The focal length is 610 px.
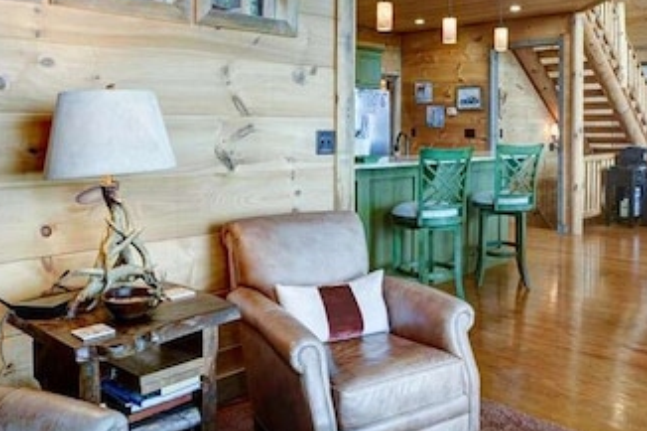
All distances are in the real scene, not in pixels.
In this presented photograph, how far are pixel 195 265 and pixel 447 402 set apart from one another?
1.20 meters

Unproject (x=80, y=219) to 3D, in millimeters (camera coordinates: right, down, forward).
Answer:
(-904, 1, 2416)

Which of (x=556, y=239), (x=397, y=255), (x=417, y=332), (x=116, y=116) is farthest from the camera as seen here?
(x=556, y=239)

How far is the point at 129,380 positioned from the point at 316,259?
2.93ft

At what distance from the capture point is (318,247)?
2749mm

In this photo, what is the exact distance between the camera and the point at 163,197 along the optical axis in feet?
8.54

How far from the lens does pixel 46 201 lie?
232 cm

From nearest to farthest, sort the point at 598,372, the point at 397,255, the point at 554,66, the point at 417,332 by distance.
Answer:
1. the point at 417,332
2. the point at 598,372
3. the point at 397,255
4. the point at 554,66

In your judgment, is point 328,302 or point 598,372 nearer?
point 328,302

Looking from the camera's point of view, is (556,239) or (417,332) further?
(556,239)

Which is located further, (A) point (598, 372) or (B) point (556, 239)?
(B) point (556, 239)

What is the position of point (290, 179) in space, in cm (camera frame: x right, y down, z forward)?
(-15, -19, 305)

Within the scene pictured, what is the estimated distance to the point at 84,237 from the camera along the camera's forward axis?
2.43m

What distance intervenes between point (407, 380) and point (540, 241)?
482 cm

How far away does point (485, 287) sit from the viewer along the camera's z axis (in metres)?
4.84

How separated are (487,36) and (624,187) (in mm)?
2589

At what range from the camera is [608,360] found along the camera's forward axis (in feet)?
10.9

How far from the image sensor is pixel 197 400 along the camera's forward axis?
227 centimetres

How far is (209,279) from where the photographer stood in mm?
2801

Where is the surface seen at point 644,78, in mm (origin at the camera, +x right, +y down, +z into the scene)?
(4280, -1814, 7544)

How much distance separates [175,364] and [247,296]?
0.40 m

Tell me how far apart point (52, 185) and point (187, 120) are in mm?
580

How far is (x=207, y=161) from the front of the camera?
2710mm
